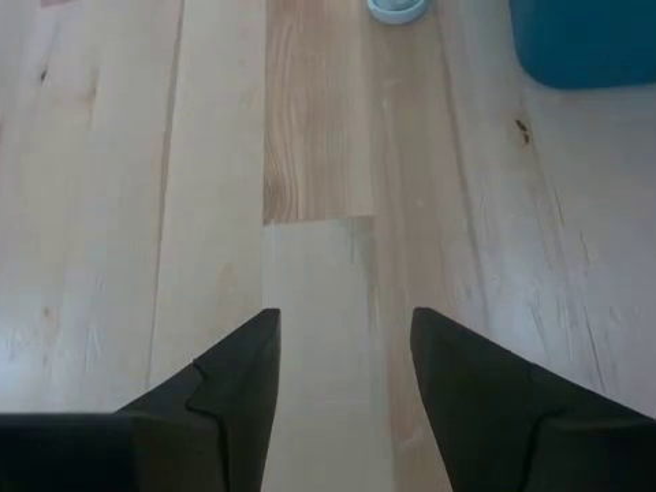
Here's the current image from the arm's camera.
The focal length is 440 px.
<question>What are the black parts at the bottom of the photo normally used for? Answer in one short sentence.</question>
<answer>They are used for gripping and picking up objects.</answer>
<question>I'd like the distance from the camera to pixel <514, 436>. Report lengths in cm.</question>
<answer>~6.5 centimeters</answer>
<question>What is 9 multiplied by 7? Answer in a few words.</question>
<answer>Sixty-three</answer>
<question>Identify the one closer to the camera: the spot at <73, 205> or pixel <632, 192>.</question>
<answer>Pixel <632, 192></answer>
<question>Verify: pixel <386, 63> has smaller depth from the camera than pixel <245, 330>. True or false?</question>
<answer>False</answer>
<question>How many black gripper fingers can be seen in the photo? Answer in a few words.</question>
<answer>Two fingers</answer>
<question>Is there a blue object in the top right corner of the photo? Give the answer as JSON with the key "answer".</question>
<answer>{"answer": "yes"}</answer>
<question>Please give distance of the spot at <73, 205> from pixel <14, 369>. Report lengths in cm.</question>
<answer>~7.3 centimeters</answer>
